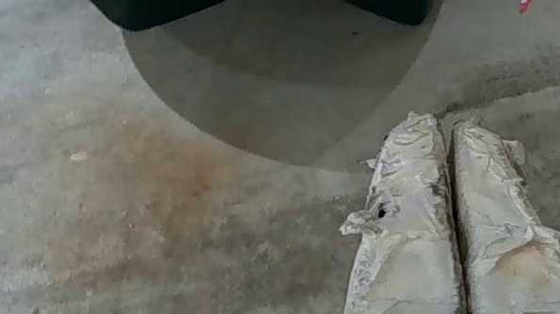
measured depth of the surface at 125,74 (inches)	43.3
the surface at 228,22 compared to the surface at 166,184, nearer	surface at 166,184
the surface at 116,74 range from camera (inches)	43.6
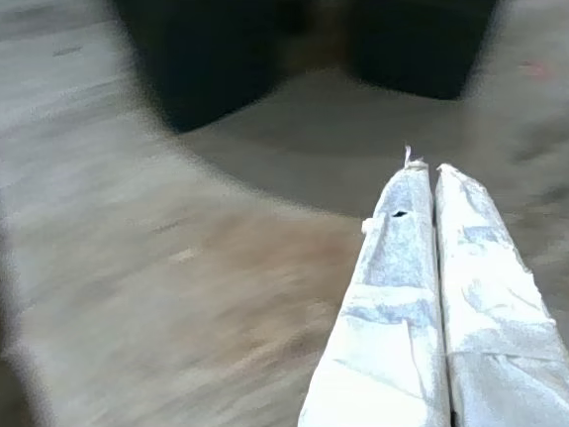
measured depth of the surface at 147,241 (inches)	39.1
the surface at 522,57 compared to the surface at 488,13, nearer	surface at 488,13
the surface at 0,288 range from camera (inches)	37.4
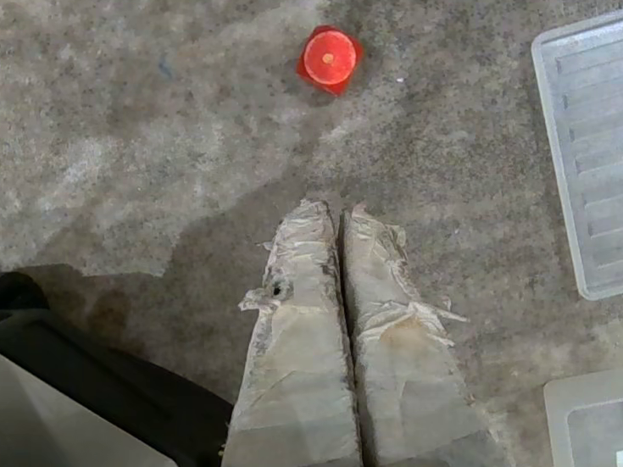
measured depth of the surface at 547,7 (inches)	20.9
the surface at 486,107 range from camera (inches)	21.5
